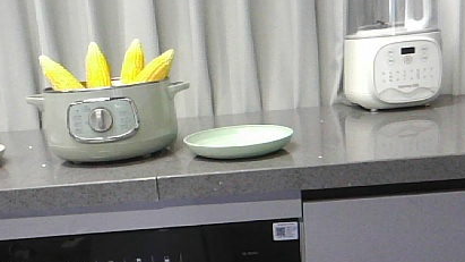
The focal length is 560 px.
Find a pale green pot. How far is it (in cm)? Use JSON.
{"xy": [106, 121], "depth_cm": 94.3}
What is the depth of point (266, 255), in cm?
92.7
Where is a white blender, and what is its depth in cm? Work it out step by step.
Pixel: (394, 27)
Opposite edges: (346, 24), (438, 24)
Size in the image = 438 − 346 = 92 px
Physical size ≈ 21.5 cm
Distance = focal length × physical size / size in the image = 560 × 21.5 / 92 = 130.9 cm
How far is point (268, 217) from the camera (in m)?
0.908
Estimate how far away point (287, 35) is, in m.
1.437
